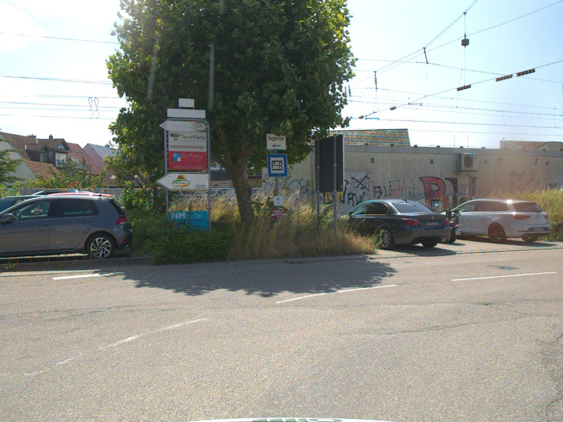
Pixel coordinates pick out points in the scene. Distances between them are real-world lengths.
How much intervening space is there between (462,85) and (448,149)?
4733 millimetres

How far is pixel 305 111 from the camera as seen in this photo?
14.5 metres

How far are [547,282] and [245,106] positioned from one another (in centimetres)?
761

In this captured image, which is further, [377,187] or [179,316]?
[377,187]

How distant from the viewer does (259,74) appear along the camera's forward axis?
48.5 feet

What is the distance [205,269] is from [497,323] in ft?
21.3

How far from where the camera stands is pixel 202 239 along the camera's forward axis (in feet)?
44.7

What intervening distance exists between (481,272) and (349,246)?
12.9 ft

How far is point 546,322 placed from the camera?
297 inches

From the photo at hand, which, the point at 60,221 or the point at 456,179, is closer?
the point at 60,221

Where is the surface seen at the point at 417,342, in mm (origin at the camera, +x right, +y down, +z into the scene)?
(1532, 1416, 6454)

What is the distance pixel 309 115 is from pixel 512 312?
315 inches

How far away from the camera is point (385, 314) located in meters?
7.81

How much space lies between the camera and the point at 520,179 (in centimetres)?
2721

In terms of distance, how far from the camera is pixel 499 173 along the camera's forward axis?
2668 centimetres

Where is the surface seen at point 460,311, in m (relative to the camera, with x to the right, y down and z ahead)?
(2.60, 1.39, 8.34)

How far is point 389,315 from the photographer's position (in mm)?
7973

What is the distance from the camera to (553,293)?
9.92 m

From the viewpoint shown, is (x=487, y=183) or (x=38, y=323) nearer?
(x=38, y=323)

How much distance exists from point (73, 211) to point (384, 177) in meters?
14.9

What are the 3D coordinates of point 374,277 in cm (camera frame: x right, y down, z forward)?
(185, 126, 1132)

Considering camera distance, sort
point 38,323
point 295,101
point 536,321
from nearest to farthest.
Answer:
point 38,323 → point 536,321 → point 295,101

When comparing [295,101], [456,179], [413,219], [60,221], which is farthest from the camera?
[456,179]
